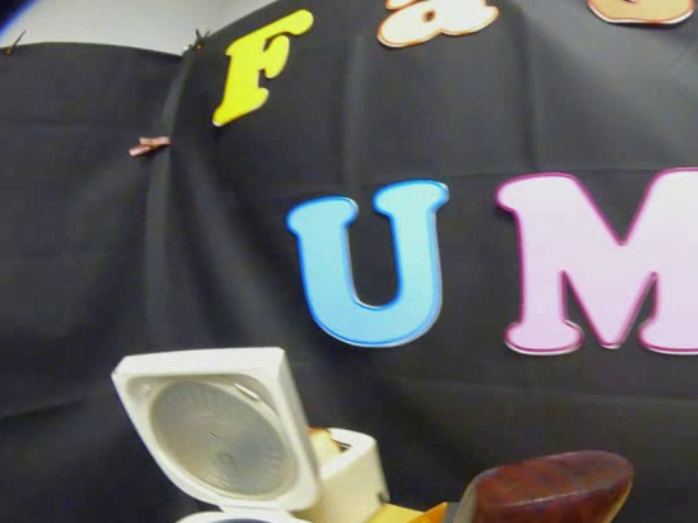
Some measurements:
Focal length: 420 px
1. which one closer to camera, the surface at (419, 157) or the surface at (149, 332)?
surface at (419, 157)
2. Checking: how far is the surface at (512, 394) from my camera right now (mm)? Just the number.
572
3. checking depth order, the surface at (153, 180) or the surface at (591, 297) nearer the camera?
surface at (591, 297)
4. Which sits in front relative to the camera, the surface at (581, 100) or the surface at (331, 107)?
surface at (581, 100)
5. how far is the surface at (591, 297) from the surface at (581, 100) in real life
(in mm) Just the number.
360
